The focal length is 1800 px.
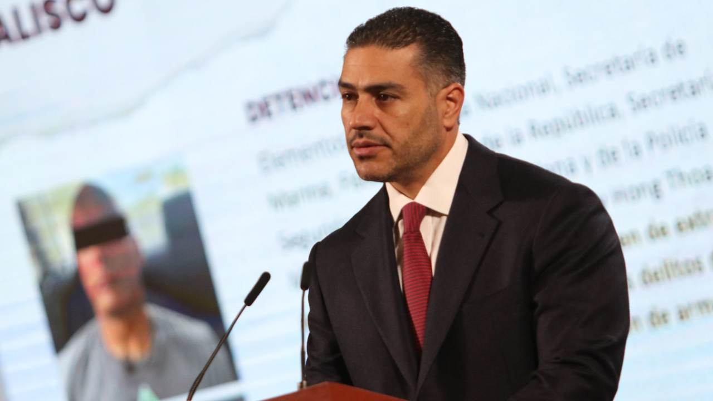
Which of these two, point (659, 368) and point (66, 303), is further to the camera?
point (66, 303)

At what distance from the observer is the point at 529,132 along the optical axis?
303 inches

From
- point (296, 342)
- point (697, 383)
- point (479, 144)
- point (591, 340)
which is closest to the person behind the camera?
point (591, 340)

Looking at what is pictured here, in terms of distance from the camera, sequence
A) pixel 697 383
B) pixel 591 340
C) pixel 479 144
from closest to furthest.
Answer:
pixel 591 340
pixel 479 144
pixel 697 383

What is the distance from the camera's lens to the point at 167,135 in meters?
9.07

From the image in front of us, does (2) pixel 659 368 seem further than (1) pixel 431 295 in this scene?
Yes

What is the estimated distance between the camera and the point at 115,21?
30.5ft

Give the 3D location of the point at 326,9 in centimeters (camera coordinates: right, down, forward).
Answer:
(-14, -89, 844)

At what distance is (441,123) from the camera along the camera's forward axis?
14.7ft

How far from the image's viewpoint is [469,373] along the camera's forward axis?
4.15 meters

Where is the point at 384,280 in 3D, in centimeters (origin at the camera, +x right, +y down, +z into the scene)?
(7, 20, 439)

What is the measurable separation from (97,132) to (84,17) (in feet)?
1.98

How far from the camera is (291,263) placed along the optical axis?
857 cm

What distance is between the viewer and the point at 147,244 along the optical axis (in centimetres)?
912

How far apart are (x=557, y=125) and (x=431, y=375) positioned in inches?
142

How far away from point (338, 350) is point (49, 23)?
528 centimetres

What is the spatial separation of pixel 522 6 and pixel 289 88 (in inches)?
53.9

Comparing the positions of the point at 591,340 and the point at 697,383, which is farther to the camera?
the point at 697,383

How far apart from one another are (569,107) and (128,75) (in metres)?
2.70

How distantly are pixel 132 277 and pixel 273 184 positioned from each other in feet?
3.36

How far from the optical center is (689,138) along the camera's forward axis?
7.25 m

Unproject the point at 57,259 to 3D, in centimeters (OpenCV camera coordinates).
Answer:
(-157, 31, 941)

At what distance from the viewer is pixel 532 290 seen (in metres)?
4.14
